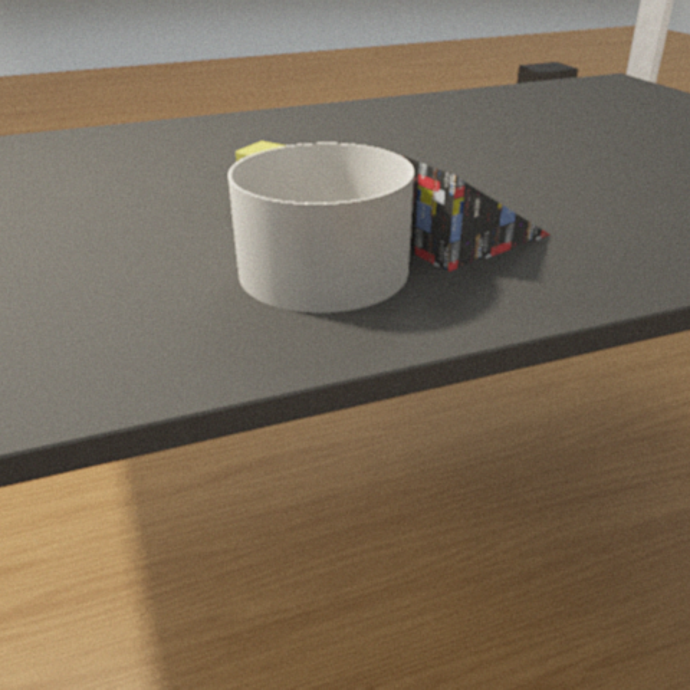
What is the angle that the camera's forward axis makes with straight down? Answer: Approximately 58°
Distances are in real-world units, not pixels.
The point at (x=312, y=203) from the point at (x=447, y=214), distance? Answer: Approximately 7 inches
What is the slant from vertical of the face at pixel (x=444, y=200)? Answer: Approximately 0°
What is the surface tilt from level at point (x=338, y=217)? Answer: Approximately 90°
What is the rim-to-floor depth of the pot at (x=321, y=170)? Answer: Approximately 4 inches
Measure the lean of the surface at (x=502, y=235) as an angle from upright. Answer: Approximately 0°
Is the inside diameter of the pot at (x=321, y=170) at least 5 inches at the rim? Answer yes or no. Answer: Yes
